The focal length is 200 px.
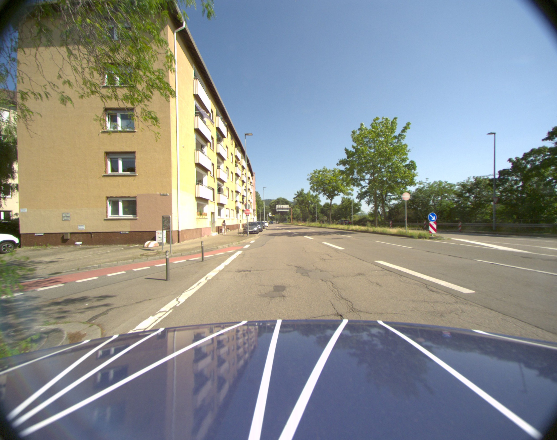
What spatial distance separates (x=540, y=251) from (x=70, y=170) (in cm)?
2470

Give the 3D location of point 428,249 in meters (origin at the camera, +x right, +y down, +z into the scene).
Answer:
(7.19, 1.33, 9.43)

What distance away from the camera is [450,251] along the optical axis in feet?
29.0

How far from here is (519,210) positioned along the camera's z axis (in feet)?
64.7

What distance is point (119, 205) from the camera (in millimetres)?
12448

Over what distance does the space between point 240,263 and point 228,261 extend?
2.03 ft

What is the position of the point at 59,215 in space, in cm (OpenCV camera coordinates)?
(-1387, -42, 1232)

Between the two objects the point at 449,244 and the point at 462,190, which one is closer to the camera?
the point at 449,244

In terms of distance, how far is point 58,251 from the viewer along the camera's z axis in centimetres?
1112

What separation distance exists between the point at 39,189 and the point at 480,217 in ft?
133

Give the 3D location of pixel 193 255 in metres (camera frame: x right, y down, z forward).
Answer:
(-4.50, 1.76, 10.27)

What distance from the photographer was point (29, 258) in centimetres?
938

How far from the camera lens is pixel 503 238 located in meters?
14.4

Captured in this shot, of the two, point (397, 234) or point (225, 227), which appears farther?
point (225, 227)

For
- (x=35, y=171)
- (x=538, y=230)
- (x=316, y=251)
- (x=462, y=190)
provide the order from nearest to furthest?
(x=316, y=251) → (x=35, y=171) → (x=538, y=230) → (x=462, y=190)

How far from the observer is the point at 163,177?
13192 millimetres

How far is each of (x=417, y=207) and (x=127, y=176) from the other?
38066mm

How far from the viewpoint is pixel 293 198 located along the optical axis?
51.8 m

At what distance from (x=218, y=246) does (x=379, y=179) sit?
16489 mm

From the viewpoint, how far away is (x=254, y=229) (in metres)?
21.9

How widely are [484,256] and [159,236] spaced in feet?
52.4

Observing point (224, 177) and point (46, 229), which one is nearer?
point (46, 229)

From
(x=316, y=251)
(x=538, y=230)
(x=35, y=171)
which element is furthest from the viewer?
(x=538, y=230)
